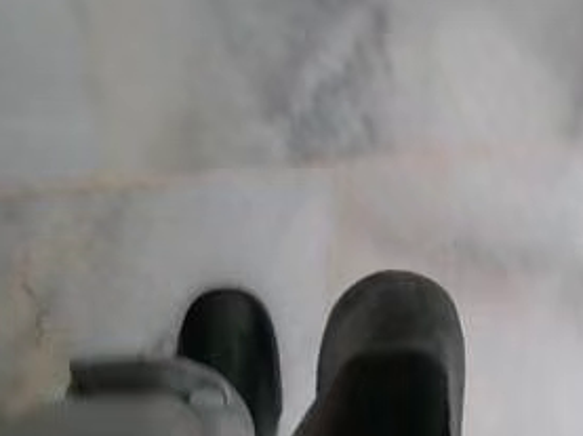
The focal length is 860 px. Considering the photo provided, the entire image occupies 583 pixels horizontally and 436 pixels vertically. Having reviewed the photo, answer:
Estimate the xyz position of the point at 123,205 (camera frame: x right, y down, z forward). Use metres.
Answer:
(-0.120, -0.008, 0.647)

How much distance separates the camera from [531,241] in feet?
2.051

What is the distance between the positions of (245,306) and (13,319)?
0.555ft

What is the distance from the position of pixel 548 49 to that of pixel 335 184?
195 mm

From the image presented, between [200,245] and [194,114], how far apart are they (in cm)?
9.7

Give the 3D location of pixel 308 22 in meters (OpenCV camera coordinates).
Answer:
(0.014, -0.146, 0.645)

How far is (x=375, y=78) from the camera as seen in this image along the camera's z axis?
25.16 inches

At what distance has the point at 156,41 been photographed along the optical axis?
65.1 centimetres

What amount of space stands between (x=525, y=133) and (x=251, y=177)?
0.210m

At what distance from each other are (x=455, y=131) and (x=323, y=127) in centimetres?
10.0

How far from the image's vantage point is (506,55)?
634 mm

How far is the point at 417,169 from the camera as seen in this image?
633 millimetres

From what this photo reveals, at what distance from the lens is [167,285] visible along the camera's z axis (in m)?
0.642

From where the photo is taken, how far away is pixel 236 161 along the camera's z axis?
643mm

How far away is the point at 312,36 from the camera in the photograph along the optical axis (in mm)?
644

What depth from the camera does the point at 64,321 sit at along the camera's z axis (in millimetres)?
646

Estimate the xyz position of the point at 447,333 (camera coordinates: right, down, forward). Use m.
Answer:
(0.016, 0.012, 0.083)

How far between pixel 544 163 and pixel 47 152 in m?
0.369
